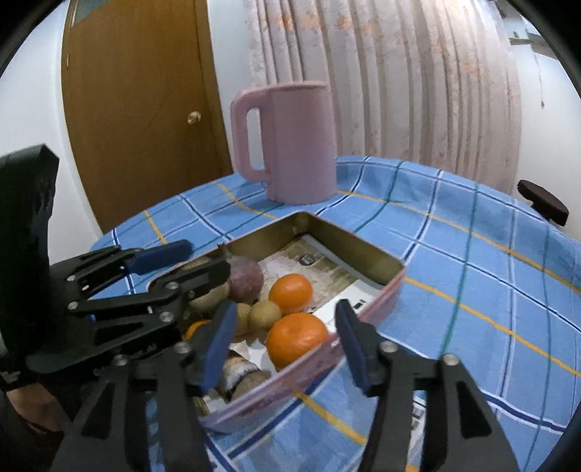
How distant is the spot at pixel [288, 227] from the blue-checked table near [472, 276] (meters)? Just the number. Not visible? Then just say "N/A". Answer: 0.240
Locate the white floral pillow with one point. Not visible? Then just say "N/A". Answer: N/A
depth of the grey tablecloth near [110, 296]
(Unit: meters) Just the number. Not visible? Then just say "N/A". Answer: N/A
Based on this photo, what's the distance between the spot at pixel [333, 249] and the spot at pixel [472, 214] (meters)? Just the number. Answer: 0.250
